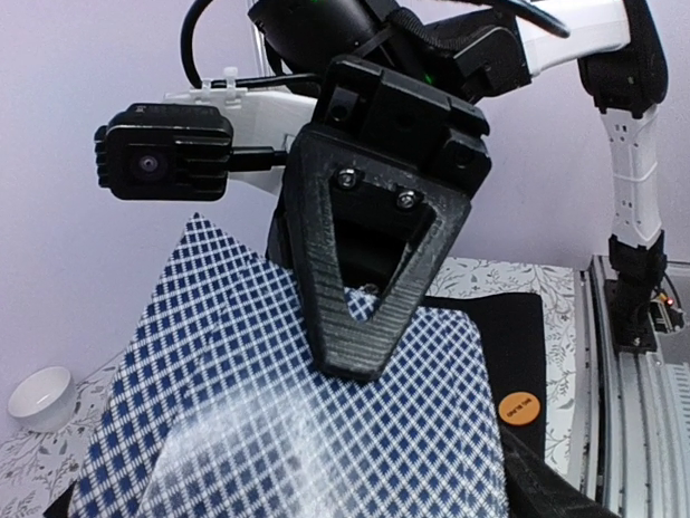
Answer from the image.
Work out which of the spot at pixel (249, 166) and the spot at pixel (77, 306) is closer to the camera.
The spot at pixel (249, 166).

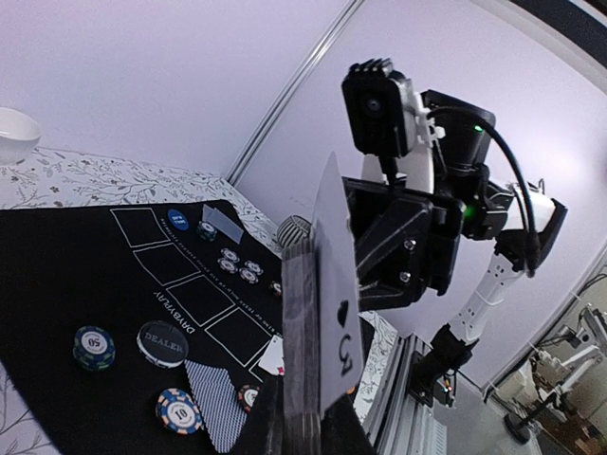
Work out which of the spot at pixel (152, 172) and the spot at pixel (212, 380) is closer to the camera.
The spot at pixel (212, 380).

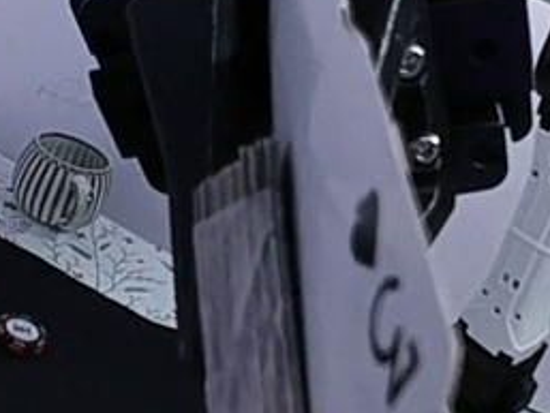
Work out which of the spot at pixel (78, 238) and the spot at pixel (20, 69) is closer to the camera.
The spot at pixel (78, 238).

